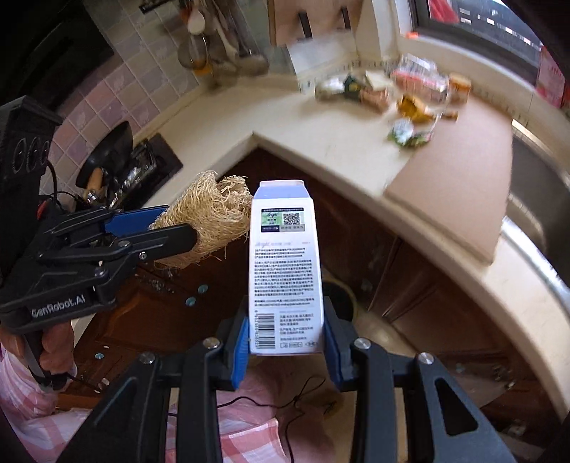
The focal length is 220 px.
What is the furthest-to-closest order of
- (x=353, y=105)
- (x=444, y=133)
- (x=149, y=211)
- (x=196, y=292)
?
(x=196, y=292) → (x=353, y=105) → (x=444, y=133) → (x=149, y=211)

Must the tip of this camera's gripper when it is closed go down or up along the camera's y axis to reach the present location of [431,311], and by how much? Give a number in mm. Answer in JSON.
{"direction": "down", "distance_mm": 96}

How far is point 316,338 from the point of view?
0.311ft

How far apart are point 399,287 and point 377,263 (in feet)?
0.312

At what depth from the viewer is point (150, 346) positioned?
61.4 centimetres

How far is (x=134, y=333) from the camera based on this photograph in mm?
533

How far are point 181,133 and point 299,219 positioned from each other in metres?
0.607

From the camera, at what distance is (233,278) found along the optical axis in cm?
71.7

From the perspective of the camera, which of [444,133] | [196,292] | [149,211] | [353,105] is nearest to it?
[149,211]

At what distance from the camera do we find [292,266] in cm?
10.7

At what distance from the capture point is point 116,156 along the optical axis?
0.404m

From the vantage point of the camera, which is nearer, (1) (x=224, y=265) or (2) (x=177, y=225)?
(2) (x=177, y=225)

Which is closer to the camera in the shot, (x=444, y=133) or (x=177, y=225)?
(x=177, y=225)

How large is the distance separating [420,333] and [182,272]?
677mm

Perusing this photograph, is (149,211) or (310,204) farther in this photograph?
(149,211)

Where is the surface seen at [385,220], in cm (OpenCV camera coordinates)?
(12.5, -3.0, 25.6)

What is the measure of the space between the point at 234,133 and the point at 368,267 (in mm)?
408

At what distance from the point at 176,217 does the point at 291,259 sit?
80mm

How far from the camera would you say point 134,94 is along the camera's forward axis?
0.520 m

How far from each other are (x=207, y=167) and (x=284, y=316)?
37.6 centimetres

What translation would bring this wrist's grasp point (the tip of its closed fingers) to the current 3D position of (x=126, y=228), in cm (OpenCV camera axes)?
(-12.4, -4.9, 0.6)

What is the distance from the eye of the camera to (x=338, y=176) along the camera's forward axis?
11.06 inches

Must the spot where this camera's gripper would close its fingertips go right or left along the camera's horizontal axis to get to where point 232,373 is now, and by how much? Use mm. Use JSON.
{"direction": "left", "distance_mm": 21}

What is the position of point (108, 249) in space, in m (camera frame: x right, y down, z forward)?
(-0.096, 0.002, 0.089)

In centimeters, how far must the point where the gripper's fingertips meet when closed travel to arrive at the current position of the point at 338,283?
64.4

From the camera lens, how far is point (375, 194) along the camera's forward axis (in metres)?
0.250

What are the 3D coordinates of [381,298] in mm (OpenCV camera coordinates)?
(274, 156, 579)
